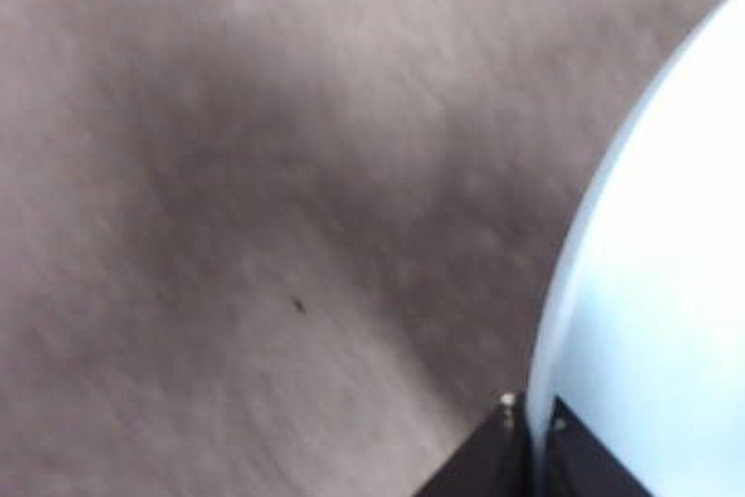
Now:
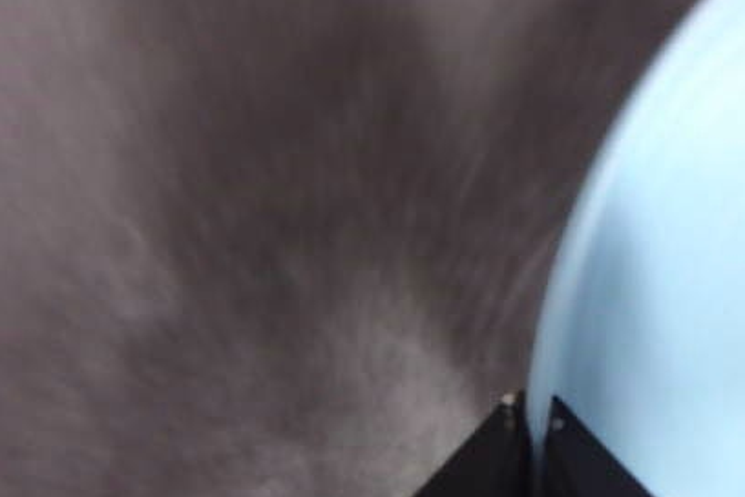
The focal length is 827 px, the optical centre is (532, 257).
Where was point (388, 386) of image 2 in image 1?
[130, 411]
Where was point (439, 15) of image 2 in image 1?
[161, 133]
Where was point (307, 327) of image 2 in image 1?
[63, 373]
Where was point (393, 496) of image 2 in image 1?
[137, 494]
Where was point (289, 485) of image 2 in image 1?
[52, 495]
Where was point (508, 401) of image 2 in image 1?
on the gripper
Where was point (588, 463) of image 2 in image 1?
on the gripper
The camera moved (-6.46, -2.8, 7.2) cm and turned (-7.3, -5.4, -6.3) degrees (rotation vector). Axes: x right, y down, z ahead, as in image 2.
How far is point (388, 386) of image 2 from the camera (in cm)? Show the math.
Match in image 1: (130, 411)
Lens distortion: small
Without the rotation = (130, 411) rotated by (7.3, 5.4, 6.3) degrees = (219, 262)
Parallax in x = 219 - 388 = -169 px
Pixels from centre = 219 - 532 = -313 px
Depth = (focal length × move right - pixels from centre × move ahead) / parallax = (827 × (-6.46) - (-313) × 7.2) / (-169) = (-5342.42 - (-2253.6)) / (-169) = -3088.82 / (-169) = 18.3 cm
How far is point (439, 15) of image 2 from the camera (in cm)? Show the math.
Match in image 1: (161, 133)
Lens distortion: small
Without the rotation = (161, 133) rotated by (7.3, 5.4, 6.3) degrees = (263, -7)
Parallax in x = 263 - 439 = -176 px
Pixels from centre = 263 - 532 = -269 px
Depth = (focal length × move right - pixels from centre × move ahead) / parallax = (827 × (-6.46) - (-269) × 7.2) / (-176) = (-5342.42 - (-1936.8)) / (-176) = -3405.62 / (-176) = 19.4 cm
